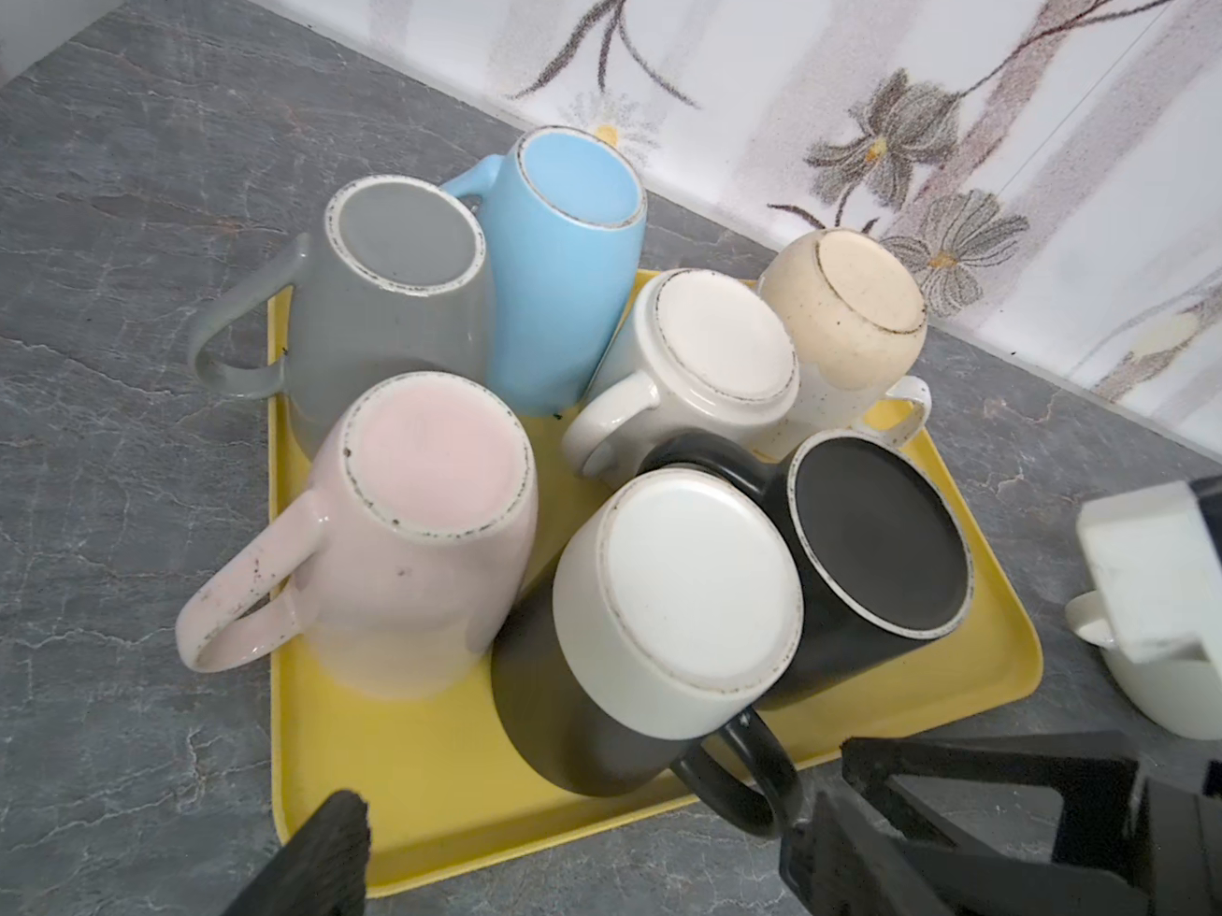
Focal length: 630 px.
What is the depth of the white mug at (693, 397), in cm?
26.7
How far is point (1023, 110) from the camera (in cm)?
42.6
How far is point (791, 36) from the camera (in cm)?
41.5
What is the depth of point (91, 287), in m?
0.275
